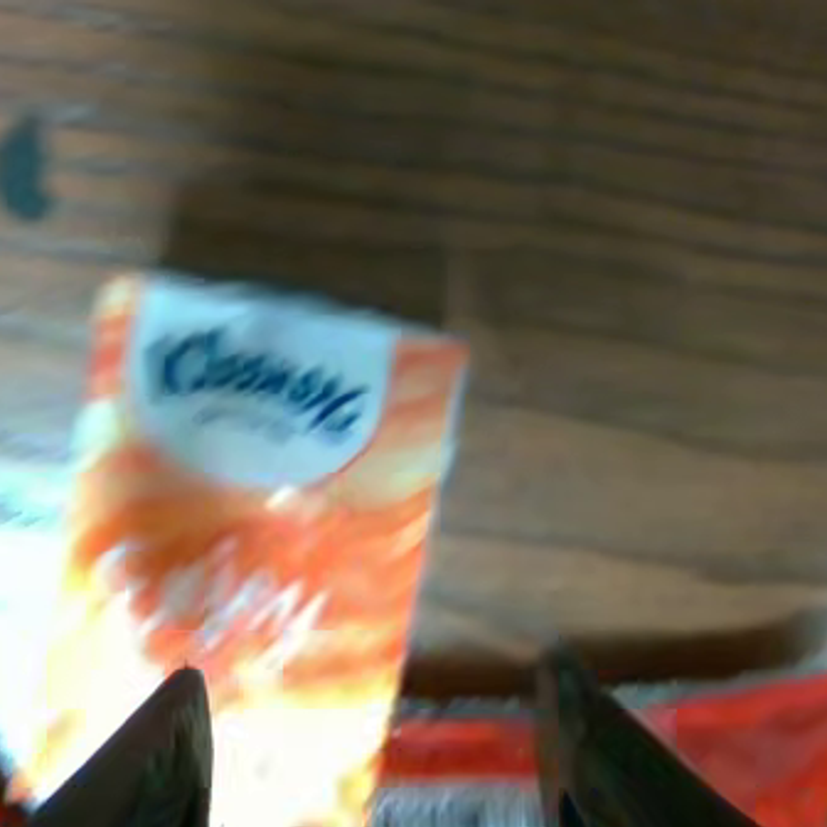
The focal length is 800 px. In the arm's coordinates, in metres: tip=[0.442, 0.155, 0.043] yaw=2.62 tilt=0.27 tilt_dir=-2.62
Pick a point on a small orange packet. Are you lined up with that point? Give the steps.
Small orange packet: pixel (267, 427)
Where the gripper would land: (332, 645)
Error right in the image: about -0.010 m
Error up in the image: about 0.033 m
Image right, in the arm's axes = (cos(yaw), sin(yaw)) = (cos(2.62), sin(2.62)) = (-0.867, 0.498)
Image up, in the arm's axes = (-sin(yaw), cos(yaw)) = (-0.498, -0.867)
Move = error right * image right + error up * image up = -0.010 * (-0.867, 0.498) + 0.033 * (-0.498, -0.867) = (-0.008, -0.034) m
New position = tip + move = (0.442, 0.155) + (-0.008, -0.034) = (0.434, 0.121) m
Distance to move = sqrt((-0.008)^2 + (-0.034)^2) = 0.035 m
Lined up (within 0.02 m)? 0.035 >= 0.02, so no
